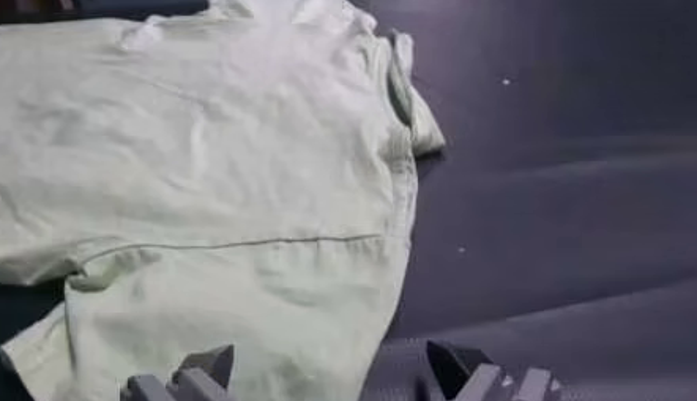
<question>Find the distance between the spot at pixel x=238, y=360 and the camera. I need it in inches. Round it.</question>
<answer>Estimated at 9 inches.</answer>
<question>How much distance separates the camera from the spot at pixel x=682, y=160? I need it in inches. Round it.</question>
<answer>About 14 inches from the camera.</answer>
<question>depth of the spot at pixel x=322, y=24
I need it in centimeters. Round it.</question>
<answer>About 59 centimeters from the camera.</answer>
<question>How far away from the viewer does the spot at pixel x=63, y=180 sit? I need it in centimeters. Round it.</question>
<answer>Maybe 34 centimeters.</answer>
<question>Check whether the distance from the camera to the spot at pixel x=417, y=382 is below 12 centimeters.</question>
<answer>No.</answer>
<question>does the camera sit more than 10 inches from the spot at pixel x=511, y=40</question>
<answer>Yes.</answer>
